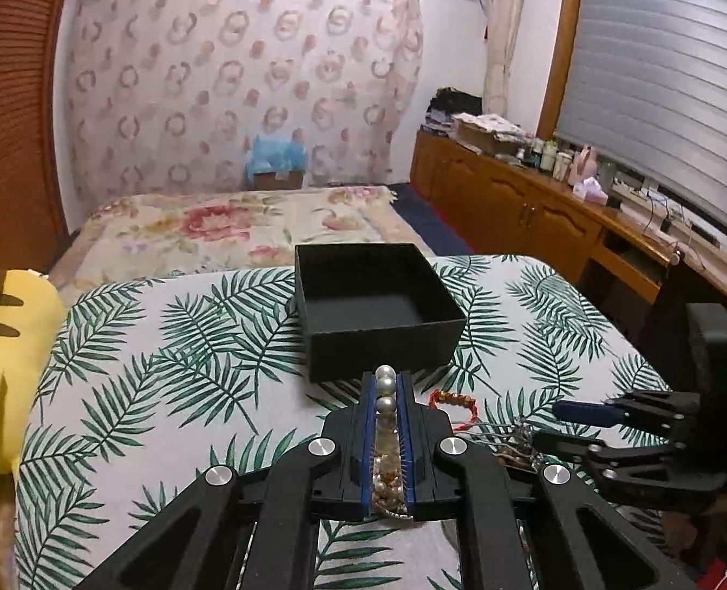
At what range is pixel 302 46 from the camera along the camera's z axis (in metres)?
1.587

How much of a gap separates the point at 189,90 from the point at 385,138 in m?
1.338

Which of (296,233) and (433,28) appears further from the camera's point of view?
(433,28)

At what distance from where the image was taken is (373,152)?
213.6 cm

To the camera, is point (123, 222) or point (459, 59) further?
point (459, 59)

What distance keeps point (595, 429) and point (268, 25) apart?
7.346 feet

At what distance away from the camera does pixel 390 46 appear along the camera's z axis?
1.717 m

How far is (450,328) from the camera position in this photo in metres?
0.259

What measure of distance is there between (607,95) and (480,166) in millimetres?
912

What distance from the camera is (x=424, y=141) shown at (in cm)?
214.1

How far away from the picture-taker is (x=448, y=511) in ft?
0.204

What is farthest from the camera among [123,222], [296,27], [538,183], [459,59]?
[459,59]

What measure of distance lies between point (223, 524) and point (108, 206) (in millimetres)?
1483

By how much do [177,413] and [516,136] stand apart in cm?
194.2

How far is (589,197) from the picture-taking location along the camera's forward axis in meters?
1.190

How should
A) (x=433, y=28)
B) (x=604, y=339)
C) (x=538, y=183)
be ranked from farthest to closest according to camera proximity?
1. (x=433, y=28)
2. (x=538, y=183)
3. (x=604, y=339)

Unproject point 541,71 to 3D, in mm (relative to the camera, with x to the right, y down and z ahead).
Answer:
(1079, -1415, 1516)

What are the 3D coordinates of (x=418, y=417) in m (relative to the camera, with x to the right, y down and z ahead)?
(0.015, 0.035, 0.090)

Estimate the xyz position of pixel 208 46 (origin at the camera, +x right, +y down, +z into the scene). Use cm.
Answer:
(-92.8, -143.1, 137.3)

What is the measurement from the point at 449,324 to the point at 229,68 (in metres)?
2.046

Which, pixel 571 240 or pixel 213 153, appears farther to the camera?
pixel 213 153

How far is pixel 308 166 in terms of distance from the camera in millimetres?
2064

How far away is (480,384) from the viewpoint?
0.918ft
